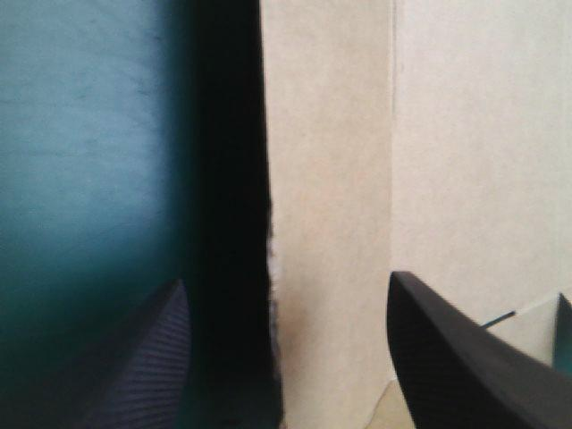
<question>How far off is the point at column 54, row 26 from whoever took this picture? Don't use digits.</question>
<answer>Thirteen centimetres.</answer>
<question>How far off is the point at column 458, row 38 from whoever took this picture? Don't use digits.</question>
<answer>Twenty-three centimetres.</answer>
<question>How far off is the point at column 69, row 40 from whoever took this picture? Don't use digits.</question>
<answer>Thirteen centimetres.</answer>
